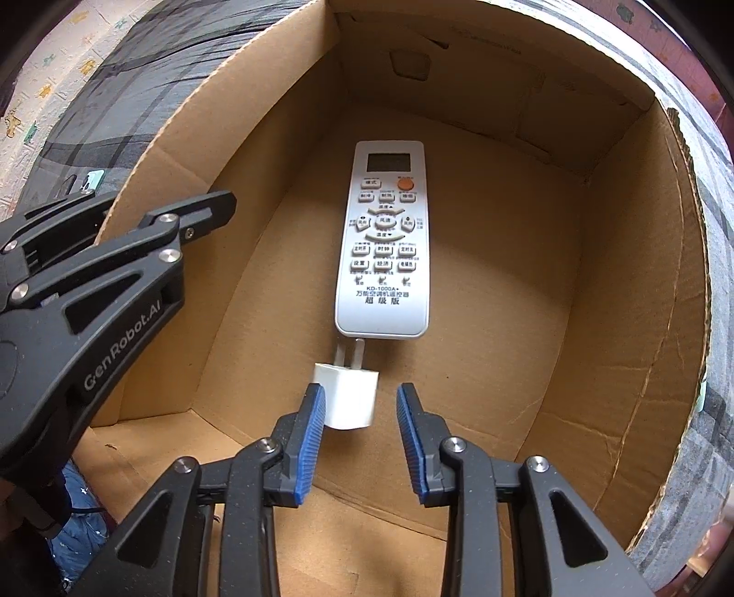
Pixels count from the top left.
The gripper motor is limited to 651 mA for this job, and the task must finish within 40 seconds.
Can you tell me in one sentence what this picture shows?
A black gripper with blue fingertips reaches into a cardboard box that holds a white remote control and a white plug adapter.

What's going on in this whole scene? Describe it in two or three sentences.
An open cardboard box sits on grey plaid fabric, with a white remote control and a small white plug adapter lying inside it. A black gripper with blue pads reaches in from the bottom, and another black gripper arm marked GenRobot.AI comes in from the left.

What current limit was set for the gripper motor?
The gripper motor is limited to 651 mA.

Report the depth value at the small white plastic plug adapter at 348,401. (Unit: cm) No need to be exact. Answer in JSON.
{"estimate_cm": 11}

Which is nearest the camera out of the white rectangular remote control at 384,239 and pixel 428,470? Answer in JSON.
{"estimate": "pixel 428,470"}

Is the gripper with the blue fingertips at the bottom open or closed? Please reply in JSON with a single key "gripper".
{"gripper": "open"}

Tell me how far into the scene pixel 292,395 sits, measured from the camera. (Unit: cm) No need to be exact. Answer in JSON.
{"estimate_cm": 16}

